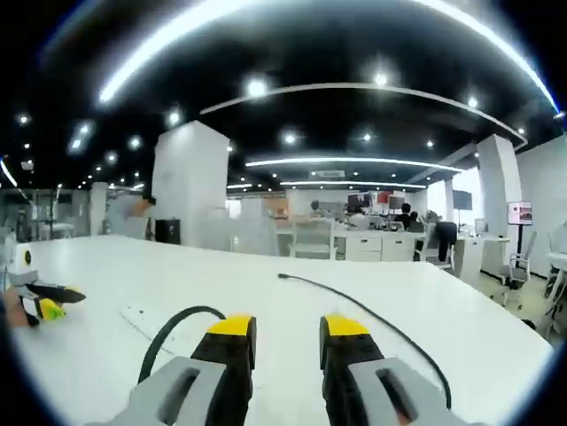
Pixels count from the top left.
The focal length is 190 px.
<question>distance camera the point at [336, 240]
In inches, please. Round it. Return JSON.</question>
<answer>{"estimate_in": 80}</answer>
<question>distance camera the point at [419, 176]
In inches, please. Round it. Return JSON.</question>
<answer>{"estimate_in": 183}</answer>
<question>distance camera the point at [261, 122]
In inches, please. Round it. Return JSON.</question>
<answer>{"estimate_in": 134}</answer>
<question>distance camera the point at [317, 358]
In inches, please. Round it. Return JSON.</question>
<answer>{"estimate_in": 7}</answer>
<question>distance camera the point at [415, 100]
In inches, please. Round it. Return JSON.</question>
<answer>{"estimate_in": 78}</answer>
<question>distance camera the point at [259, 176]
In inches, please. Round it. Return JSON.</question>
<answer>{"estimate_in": 204}</answer>
